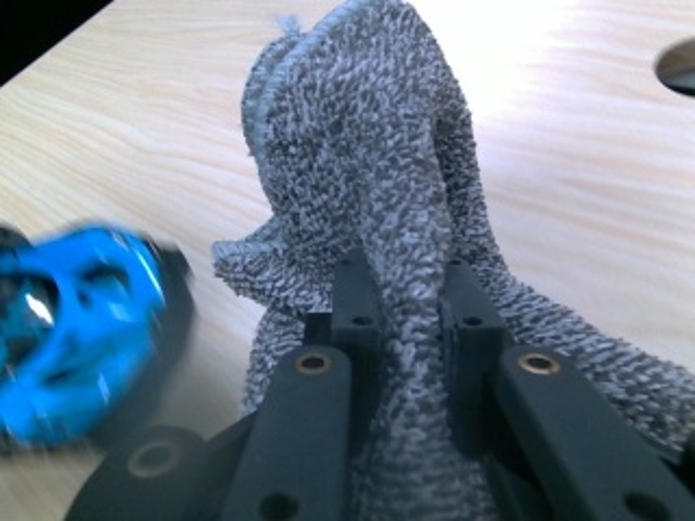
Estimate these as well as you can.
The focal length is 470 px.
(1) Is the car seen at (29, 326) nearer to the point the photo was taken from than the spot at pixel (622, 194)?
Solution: Yes.
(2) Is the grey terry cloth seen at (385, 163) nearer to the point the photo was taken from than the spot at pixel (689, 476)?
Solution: No.
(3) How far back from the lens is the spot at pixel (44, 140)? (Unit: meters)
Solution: Around 0.363 m.
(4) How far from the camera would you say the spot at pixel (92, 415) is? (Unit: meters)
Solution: Around 0.114 m.
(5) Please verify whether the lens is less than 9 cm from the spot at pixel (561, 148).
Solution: No.
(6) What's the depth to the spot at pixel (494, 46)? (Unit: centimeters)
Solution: Around 27.2 cm.
